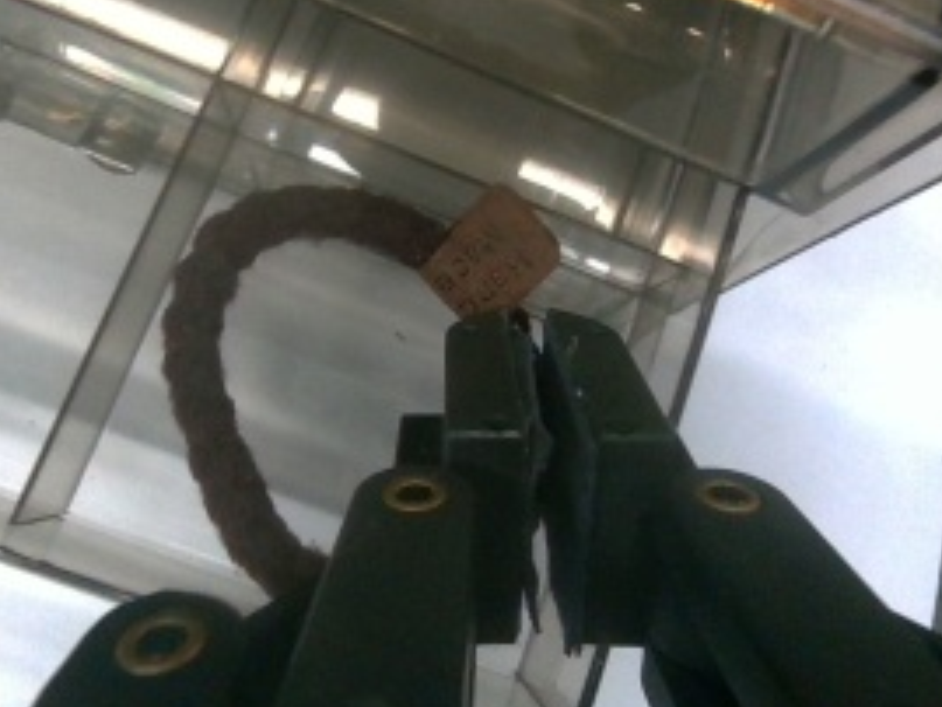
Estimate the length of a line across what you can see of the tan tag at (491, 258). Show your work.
True size ~ 1.7 cm
Edge pixels: (456, 223), (530, 297)
Size in the image = sqrt((530 - 456)**2 + (297 - 223)**2) = 105 px
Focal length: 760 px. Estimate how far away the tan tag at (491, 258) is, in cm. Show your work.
Distance from the camera = focal length * true size / size in the image = 760 * 1.7 / 105 = 12.3 cm
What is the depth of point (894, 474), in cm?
17.1
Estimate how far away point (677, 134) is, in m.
0.091
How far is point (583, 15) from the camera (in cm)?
7.9
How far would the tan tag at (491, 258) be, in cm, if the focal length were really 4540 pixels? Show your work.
Distance from the camera = focal length * true size / size in the image = 4540 * 1.7 / 105 = 73.5 cm
